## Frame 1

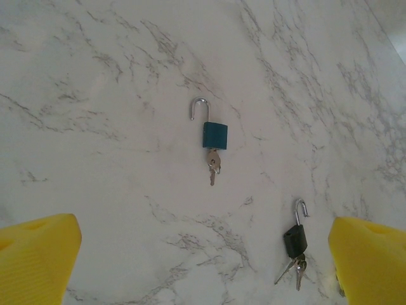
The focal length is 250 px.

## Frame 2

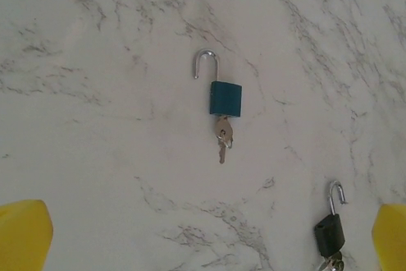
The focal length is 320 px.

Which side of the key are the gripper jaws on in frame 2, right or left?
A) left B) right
A)

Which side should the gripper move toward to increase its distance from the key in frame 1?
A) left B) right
A)

